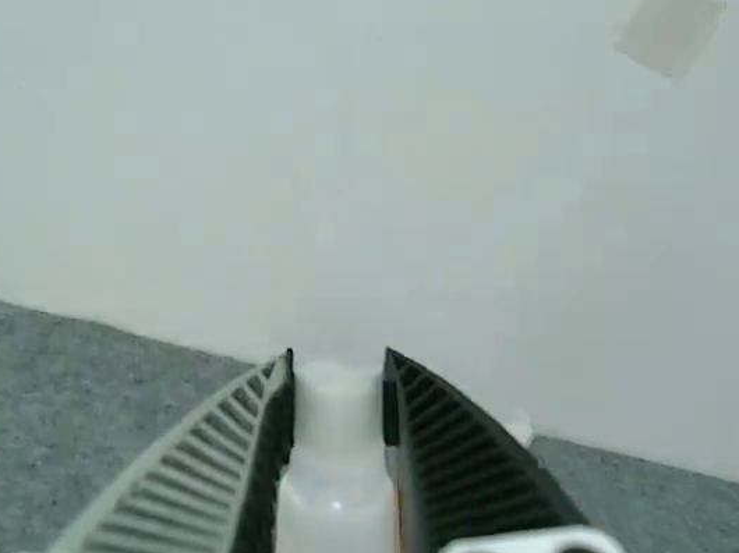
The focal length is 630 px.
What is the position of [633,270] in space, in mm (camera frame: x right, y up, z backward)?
(208, 4, -492)

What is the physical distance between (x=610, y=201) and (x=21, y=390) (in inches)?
16.47

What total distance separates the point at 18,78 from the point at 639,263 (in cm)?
46.0

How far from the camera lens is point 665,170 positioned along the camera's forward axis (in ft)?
1.487

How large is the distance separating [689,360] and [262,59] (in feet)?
1.378

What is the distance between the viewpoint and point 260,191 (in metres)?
0.454

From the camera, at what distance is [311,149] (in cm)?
44.1

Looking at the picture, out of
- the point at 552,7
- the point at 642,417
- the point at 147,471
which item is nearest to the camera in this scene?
the point at 147,471

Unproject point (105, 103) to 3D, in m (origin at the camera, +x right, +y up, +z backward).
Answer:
(-0.175, 0.115, -0.421)

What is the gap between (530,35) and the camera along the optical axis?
40.7cm

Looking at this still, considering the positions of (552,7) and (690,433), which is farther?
(690,433)

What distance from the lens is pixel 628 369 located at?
1.765 feet

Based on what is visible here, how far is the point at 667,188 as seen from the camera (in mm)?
460

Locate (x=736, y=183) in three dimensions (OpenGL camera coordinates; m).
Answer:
(0.270, 0.069, -0.459)

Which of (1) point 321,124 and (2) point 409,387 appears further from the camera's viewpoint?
(1) point 321,124

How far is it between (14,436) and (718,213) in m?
0.497

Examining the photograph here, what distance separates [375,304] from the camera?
1.649ft

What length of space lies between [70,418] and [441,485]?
0.357 m

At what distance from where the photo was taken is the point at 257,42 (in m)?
0.405

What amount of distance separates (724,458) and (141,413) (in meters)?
0.519

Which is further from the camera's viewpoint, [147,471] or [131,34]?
[131,34]

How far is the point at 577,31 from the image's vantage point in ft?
1.336

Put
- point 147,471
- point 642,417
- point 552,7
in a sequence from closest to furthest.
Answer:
point 147,471 < point 552,7 < point 642,417
